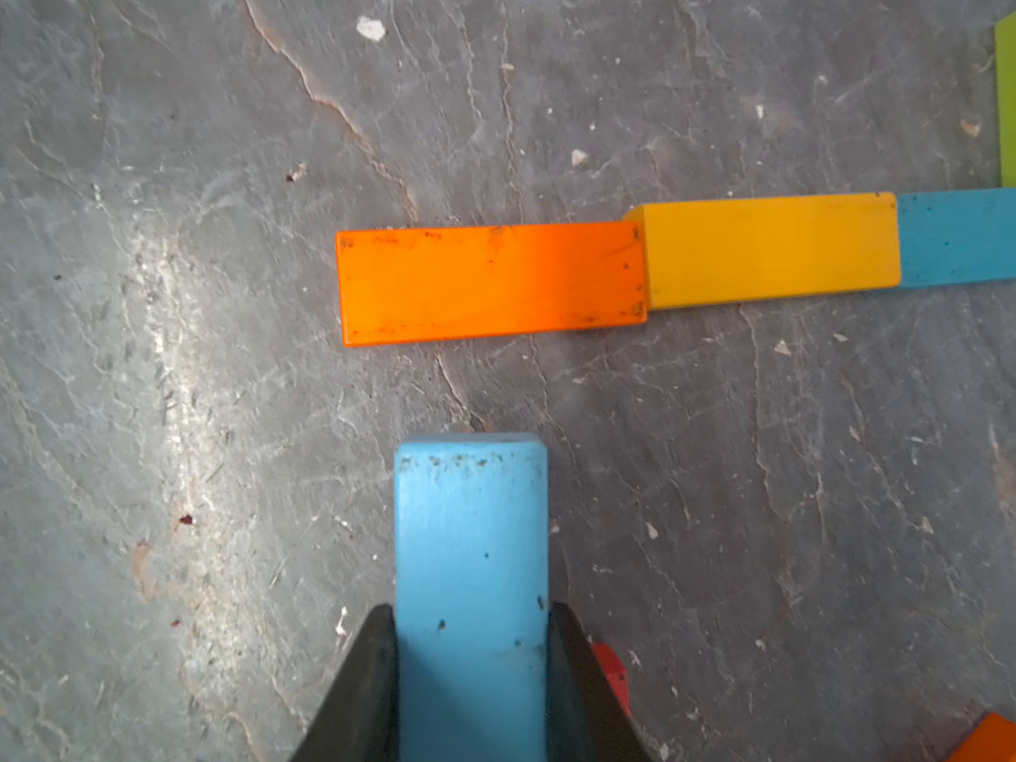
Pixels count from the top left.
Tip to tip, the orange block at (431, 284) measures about 8.9 cm.
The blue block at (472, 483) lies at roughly 8.6 cm from the camera.
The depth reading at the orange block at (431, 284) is 12.9 cm.
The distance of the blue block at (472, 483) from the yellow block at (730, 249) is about 11.4 cm.
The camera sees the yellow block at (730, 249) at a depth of 14.5 cm.
